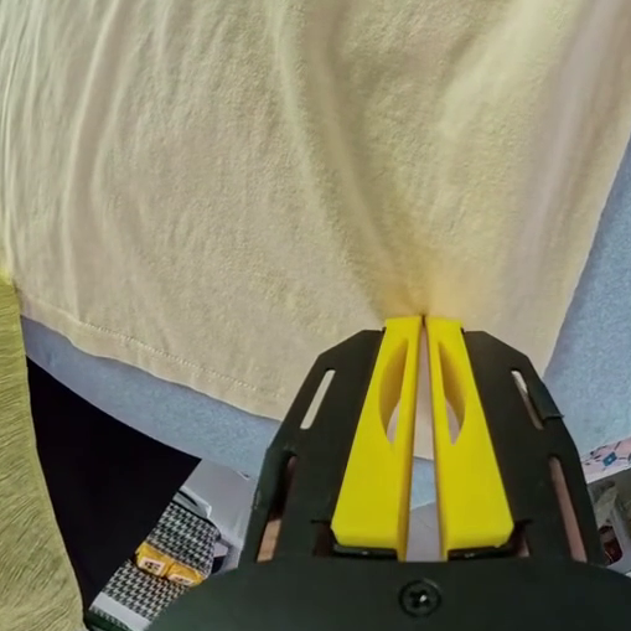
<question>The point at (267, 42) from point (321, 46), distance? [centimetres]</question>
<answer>3</answer>
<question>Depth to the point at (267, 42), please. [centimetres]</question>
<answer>15</answer>
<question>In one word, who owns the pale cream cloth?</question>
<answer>Unknown</answer>
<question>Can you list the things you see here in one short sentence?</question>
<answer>I see a gripper, several pieces of fabric in different colours, and some partly hidden items in the background.</answer>
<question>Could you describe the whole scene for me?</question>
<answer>A black gripper with yellow fingers is at a pale cream cloth that fills much of the view. Light blue, black and yellowish-green fabrics are around it. Near the bottom, a black-and-white patterned item and some small orange-yellow packets can be seen.</answer>
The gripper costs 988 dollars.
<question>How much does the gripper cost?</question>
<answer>The gripper costs 988 dollars.</answer>
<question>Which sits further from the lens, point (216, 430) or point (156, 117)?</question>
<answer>point (216, 430)</answer>
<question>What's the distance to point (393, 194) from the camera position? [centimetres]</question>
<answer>16</answer>
